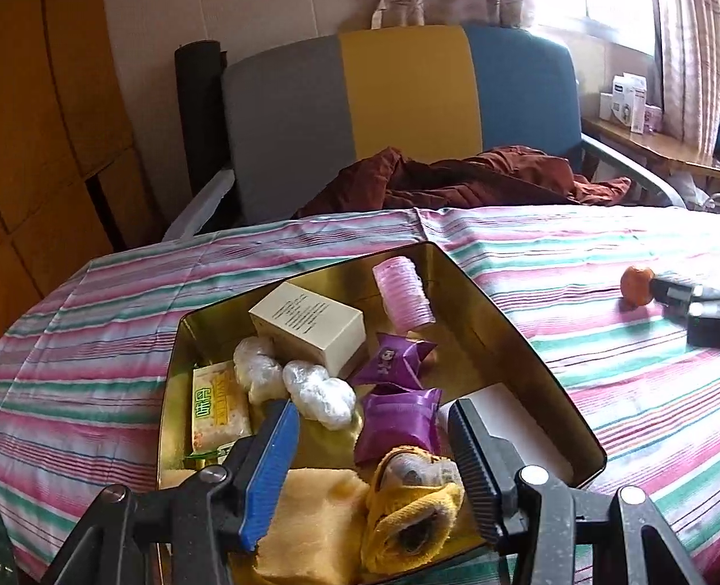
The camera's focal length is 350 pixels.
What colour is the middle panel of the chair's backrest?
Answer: The middle panel is mustard yellow.
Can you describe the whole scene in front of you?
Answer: A shiny metal tray holding a mix of small items, including a box, wrapped packets and soft yellowish pieces, sits on a table with a striped cloth. Behind the table is a chair with a multicoloured back and a dark reddish cloth on it. A small round orange object lies to the right of the tray, and there is a bright window in the background.
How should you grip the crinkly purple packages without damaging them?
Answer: Gently, with light, even pressure.
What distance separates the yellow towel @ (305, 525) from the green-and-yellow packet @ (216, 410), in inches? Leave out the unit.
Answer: 5.8
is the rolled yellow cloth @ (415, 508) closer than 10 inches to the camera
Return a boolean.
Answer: True
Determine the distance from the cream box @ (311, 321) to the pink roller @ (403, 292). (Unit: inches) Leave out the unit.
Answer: 3.2
